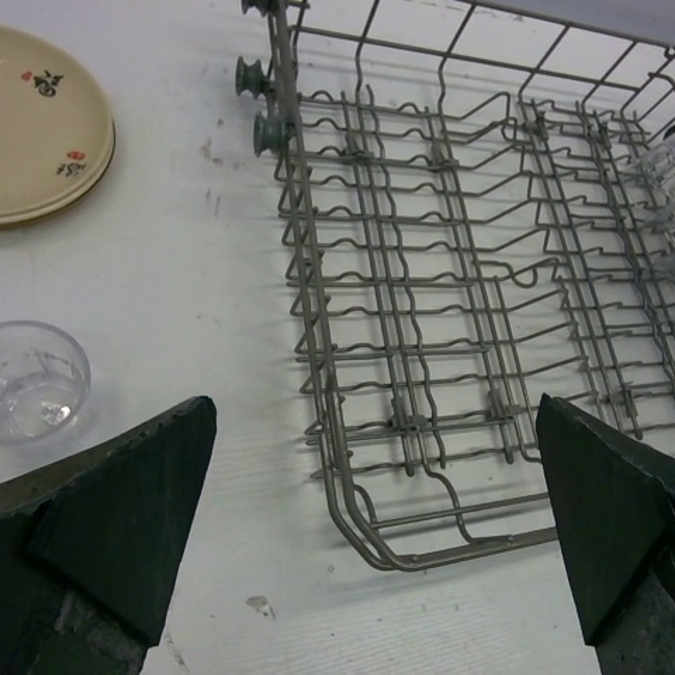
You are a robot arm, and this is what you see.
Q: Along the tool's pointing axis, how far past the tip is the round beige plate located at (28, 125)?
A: About 27.1 cm.
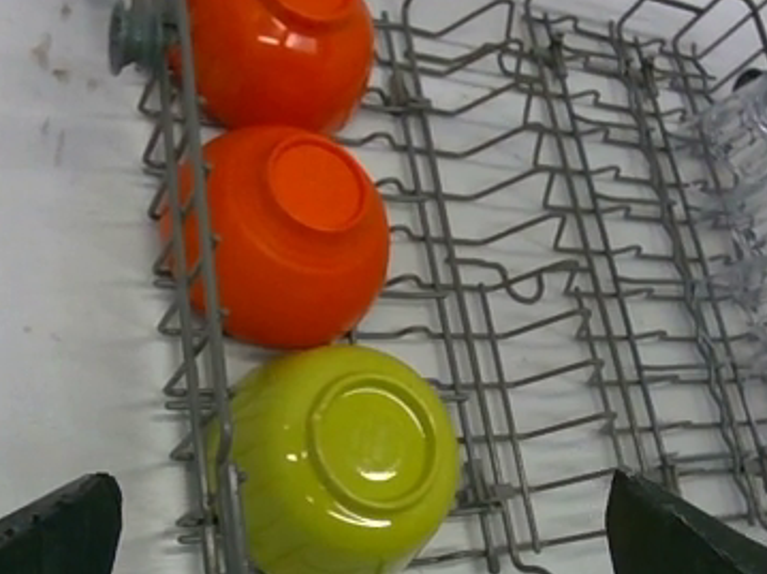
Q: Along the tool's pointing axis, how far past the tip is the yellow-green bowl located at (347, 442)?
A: About 12.6 cm.
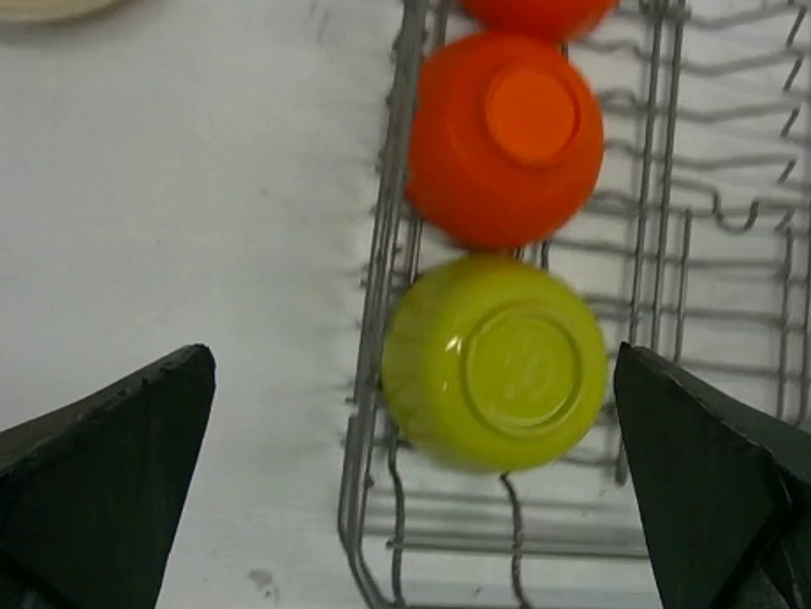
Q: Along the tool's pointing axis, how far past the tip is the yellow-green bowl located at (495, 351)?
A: About 9.8 cm.
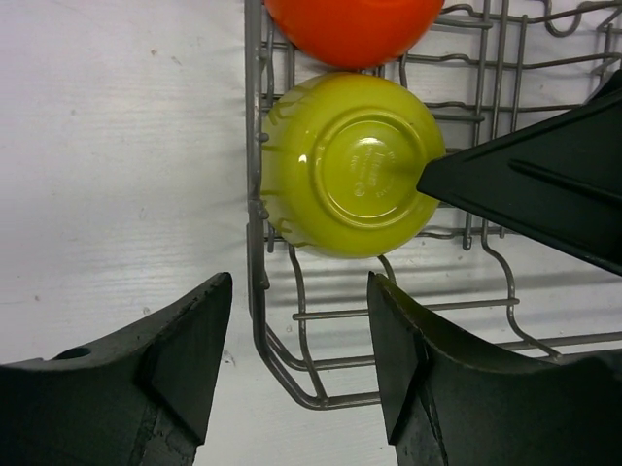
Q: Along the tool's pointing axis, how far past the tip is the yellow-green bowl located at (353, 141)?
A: About 7.6 cm.
